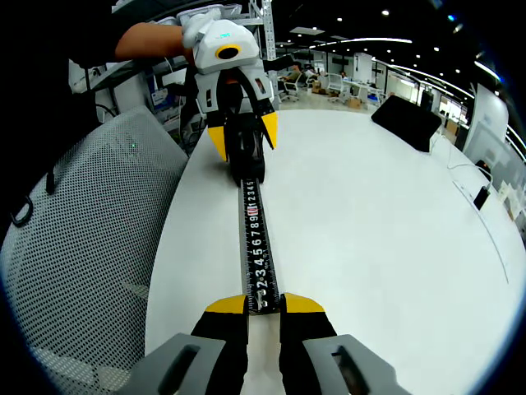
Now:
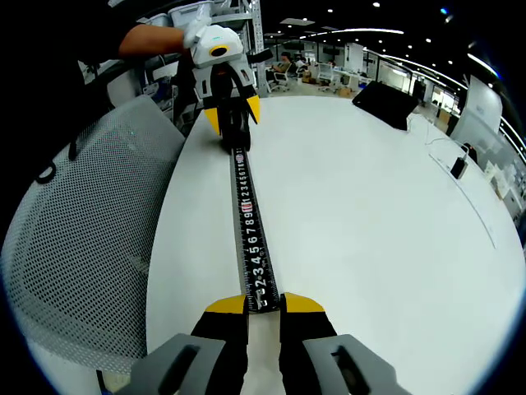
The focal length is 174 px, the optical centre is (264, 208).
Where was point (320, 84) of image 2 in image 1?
[330, 95]
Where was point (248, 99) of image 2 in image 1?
[263, 117]
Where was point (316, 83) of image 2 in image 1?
[326, 94]
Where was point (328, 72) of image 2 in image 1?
[338, 83]
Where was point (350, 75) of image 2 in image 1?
[360, 86]
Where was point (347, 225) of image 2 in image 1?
[377, 296]
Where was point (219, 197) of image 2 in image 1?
[225, 255]
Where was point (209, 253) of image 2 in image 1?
hidden
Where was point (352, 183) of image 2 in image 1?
[385, 235]
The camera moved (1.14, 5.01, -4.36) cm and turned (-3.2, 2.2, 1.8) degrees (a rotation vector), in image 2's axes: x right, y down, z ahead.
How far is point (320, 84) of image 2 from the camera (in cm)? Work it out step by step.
In image 1: (330, 95)
Lens distortion: too large to triangulate
Depth by eye ≈ 294.5 cm
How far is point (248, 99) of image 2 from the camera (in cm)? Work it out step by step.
In image 1: (263, 117)
Lens distortion: too large to triangulate
Depth by eye ≈ 24.1 cm
